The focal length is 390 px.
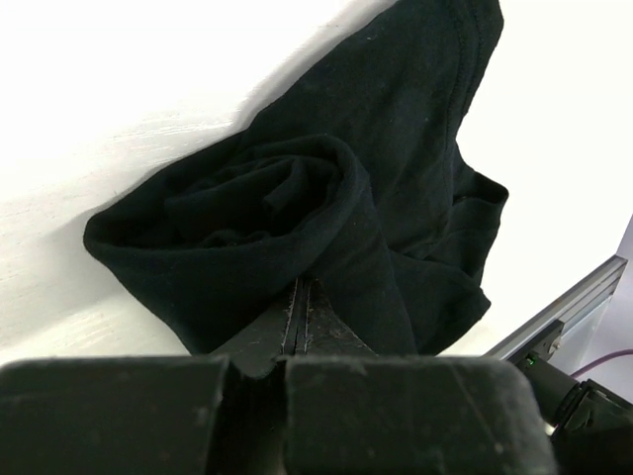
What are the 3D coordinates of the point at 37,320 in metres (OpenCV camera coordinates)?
(-0.096, 0.026, 0.131)

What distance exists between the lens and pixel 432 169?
0.197 metres

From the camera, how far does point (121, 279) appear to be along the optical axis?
0.128 metres

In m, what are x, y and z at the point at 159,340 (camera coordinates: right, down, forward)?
(-0.068, 0.041, 0.163)

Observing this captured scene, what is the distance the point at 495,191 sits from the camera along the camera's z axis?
253mm

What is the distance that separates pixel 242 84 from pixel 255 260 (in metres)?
0.065

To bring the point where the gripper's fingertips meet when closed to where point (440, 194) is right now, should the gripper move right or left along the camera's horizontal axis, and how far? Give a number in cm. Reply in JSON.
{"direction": "right", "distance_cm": 7.1}

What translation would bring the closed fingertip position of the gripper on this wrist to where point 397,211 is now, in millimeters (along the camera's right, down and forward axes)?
(46, -33, 49)

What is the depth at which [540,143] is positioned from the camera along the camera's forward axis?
292 mm

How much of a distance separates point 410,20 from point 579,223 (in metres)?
0.363

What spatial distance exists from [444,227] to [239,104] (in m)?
0.138

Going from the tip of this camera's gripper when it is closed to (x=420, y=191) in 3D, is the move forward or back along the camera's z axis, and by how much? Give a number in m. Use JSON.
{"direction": "forward", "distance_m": 0.050}

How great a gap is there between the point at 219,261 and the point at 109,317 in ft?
0.182

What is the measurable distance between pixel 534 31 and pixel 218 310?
24.3cm

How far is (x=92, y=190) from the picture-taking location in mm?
125

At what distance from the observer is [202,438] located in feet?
0.106

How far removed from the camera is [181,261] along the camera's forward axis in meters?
0.124

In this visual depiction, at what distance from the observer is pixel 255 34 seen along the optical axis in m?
0.135

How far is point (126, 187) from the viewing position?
131 millimetres

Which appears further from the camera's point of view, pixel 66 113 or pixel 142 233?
pixel 142 233

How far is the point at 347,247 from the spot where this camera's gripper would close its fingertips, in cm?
2.4

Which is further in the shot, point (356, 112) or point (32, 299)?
point (356, 112)

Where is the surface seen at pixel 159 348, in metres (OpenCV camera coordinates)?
(-0.068, 0.045, 0.165)

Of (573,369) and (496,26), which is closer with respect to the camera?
(496,26)

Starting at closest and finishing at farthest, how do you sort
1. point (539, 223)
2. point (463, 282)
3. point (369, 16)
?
point (369, 16) < point (463, 282) < point (539, 223)

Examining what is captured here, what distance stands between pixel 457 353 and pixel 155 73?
340mm

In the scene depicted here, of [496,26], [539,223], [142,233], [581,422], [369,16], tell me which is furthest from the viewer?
[581,422]
